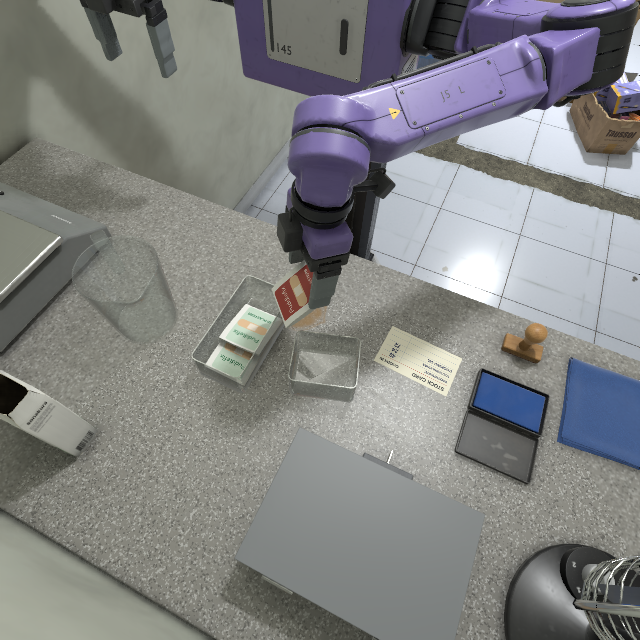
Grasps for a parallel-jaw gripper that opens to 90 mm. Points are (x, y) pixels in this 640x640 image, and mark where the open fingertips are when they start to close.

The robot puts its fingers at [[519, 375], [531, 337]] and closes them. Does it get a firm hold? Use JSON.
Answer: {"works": false, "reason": "finger_hits_object"}

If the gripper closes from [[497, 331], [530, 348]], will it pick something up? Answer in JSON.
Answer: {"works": false, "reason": "finger_hits_object"}

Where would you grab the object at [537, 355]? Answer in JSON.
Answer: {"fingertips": [[518, 326], [545, 351]]}

